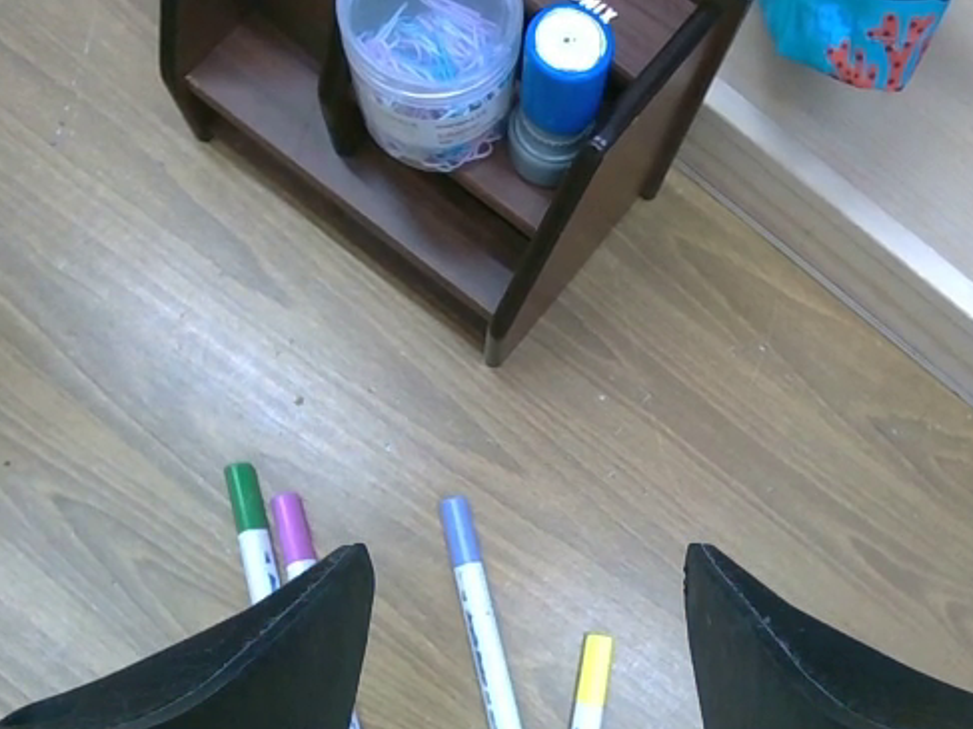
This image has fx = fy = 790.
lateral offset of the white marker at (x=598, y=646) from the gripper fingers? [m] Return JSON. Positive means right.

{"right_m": 0.025}

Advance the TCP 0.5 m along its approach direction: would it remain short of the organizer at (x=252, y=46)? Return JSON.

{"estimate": false}

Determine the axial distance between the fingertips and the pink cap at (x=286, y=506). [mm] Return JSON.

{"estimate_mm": 123}

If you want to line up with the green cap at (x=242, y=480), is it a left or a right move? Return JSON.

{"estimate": "left"}

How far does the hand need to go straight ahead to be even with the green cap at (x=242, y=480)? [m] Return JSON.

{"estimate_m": 0.132}

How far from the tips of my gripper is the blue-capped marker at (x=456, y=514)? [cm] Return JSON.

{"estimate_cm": 20.5}

